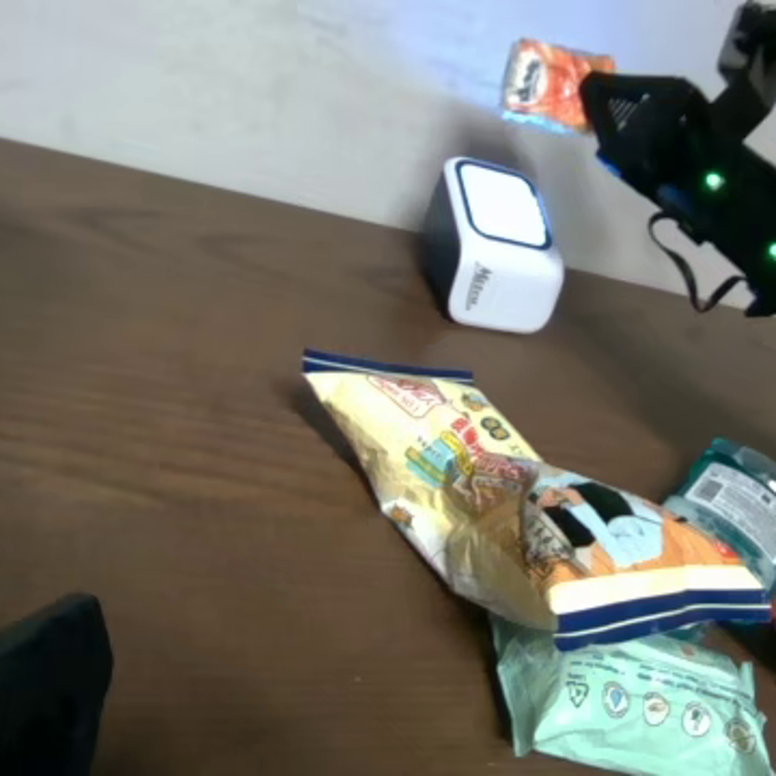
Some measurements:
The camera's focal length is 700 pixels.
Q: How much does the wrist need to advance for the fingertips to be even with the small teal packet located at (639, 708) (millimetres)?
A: 112
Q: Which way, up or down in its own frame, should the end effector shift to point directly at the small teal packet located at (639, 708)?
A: down
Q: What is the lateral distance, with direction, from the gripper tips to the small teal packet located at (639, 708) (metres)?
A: 0.075 right
